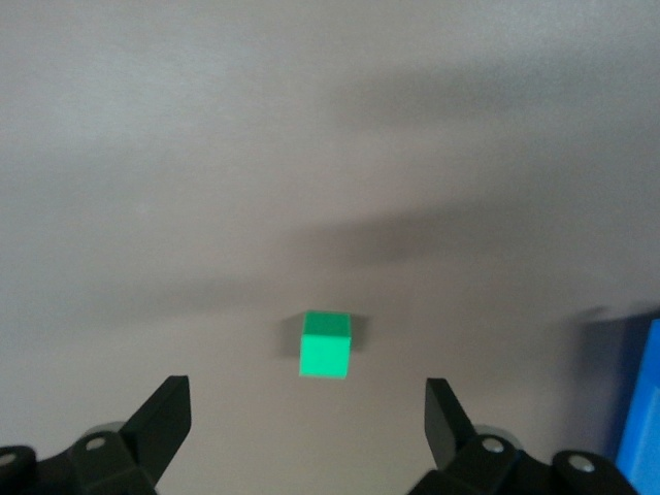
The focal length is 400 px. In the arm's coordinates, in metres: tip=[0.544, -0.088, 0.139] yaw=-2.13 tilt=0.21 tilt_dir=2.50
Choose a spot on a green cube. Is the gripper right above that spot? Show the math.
Green cube: at (326, 330)
Spot straight below the gripper: (321, 286)
Gap right in the image ≈ 0.003 m
Gap up in the image ≈ -0.025 m
Image right, in the arm's axes = (cos(yaw), sin(yaw)) = (cos(-2.13), sin(-2.13)) = (-0.531, -0.848)
Image up, in the arm's axes = (-sin(yaw), cos(yaw)) = (0.848, -0.531)
Move = gap right × image right + gap up × image up = 0.003 × (-0.531, -0.848) + (-0.025) × (0.848, -0.531) = (-0.023, 0.011) m
New position = tip + move = (0.544, -0.088) + (-0.023, 0.011) = (0.521, -0.077) m
Distance to move = √((-0.023)² + 0.011²) = 0.025 m
Lined up (within 0.02 m)? 0.025 ≥ 0.02, so no
